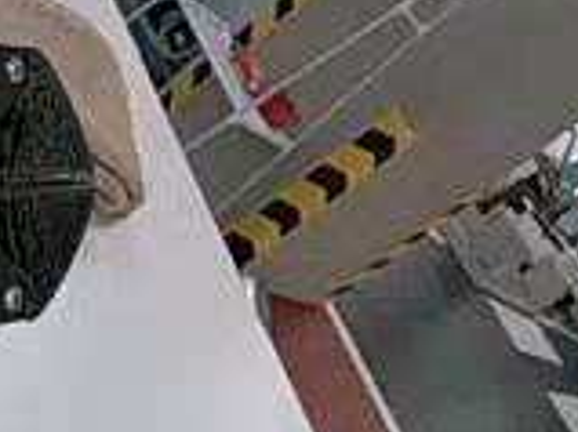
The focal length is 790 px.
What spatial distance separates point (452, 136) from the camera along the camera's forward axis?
2.553 meters

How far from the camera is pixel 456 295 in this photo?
596.1 centimetres

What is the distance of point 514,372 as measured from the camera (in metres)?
5.969

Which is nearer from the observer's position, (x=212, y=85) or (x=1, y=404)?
(x=1, y=404)

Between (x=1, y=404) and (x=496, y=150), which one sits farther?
(x=496, y=150)

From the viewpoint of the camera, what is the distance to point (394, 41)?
245.0 cm

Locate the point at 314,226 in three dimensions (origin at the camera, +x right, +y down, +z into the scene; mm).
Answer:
(91, 34, 2674)

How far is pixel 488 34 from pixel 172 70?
3.933 feet

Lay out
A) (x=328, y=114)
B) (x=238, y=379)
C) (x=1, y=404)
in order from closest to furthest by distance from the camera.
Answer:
(x=1, y=404) < (x=238, y=379) < (x=328, y=114)

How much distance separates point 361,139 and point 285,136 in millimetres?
236

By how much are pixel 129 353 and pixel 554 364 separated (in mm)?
8069

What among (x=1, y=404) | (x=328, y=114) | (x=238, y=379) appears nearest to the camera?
(x=1, y=404)

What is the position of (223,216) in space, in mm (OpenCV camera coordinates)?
(-207, -3, 2611)

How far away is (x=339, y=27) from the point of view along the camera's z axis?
101.72 inches

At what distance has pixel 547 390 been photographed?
6.627 m

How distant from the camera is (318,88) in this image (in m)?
2.529

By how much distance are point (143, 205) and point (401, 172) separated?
6.709 feet

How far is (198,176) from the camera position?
2691 millimetres

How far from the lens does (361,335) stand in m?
3.518

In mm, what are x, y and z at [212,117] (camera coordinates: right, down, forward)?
(-256, -341, 2740)

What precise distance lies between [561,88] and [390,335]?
1677mm

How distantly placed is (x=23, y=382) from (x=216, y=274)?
24.6 cm

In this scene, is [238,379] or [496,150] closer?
[238,379]
